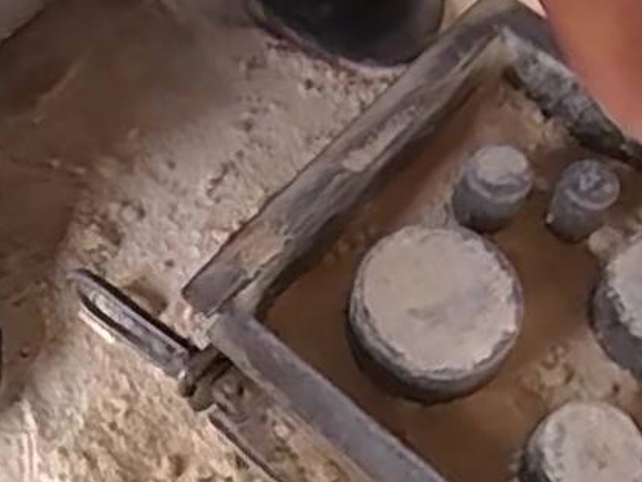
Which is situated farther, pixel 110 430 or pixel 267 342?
pixel 110 430

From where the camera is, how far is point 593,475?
0.417 m

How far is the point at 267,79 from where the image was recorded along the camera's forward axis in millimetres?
652

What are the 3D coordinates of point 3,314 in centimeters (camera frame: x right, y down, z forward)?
(-18.4, 4.3, 57.0)

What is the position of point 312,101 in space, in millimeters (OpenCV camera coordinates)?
(-6, -91, 647)

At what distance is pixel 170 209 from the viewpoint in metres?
0.609

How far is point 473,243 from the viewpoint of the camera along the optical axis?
1.521 feet

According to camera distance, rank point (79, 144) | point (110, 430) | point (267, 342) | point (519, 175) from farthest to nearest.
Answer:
point (79, 144), point (110, 430), point (519, 175), point (267, 342)

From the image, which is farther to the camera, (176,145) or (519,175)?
(176,145)

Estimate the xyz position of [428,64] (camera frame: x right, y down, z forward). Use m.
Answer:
(0.054, -0.090, 0.510)

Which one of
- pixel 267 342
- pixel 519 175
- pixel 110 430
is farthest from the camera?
pixel 110 430

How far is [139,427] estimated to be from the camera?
1.792 feet

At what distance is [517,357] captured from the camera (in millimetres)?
483

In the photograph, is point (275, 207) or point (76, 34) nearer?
point (275, 207)

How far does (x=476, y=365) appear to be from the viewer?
17.21 inches

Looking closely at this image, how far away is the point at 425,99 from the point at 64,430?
261 millimetres

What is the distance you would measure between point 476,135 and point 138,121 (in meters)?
0.224

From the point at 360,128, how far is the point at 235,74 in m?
0.188

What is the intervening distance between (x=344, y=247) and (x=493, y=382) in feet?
0.330

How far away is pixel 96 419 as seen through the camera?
1.798 ft

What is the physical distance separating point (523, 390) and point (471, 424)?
3.4 centimetres

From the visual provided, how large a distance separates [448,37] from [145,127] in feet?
0.700

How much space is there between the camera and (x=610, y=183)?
47.5 cm
